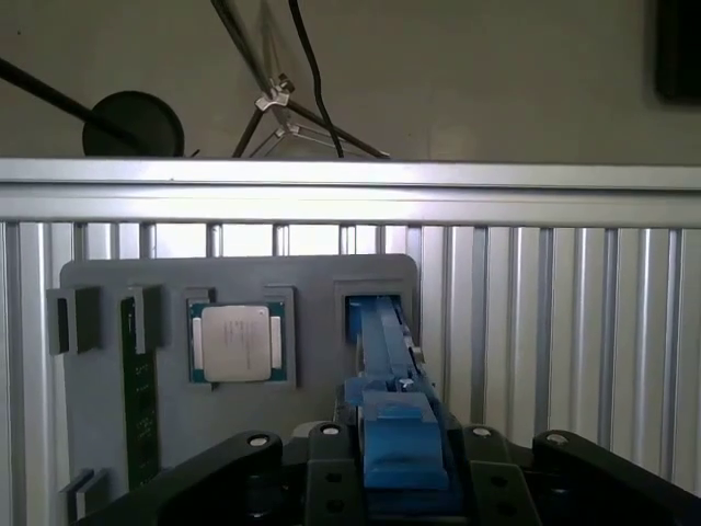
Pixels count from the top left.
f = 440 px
- Range to the green memory stick near (x=137, y=384)?
1. 465 mm
2. 1855 mm
3. 233 mm
4. 928 mm
- 3. 233 mm
- How far is the point at (x=328, y=501) from where the picture was taken?
1. 156 mm
2. 84 mm
- 2. 84 mm
- How much distance separates the camera from the small square silver chip near (x=236, y=342)?
1. 462 mm
2. 231 mm
- 2. 231 mm
- How far away does the point at (x=562, y=249) sit from the point where this was shot?
1. 265 mm
2. 545 mm
- 1. 265 mm
